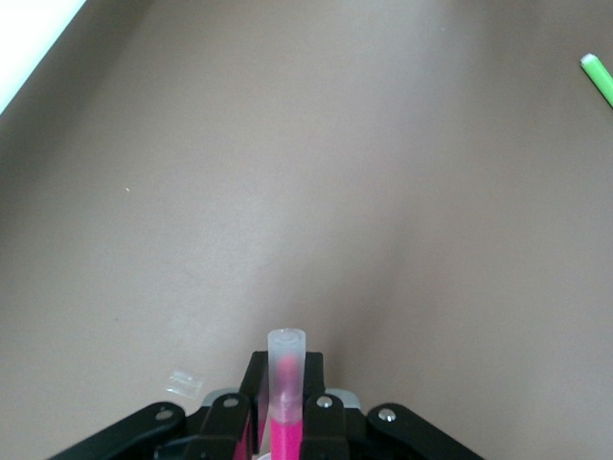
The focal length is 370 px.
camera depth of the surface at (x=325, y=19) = 15.7 inches
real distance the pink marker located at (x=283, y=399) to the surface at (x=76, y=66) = 15.2 inches
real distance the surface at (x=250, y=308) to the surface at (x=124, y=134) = 8.3 inches
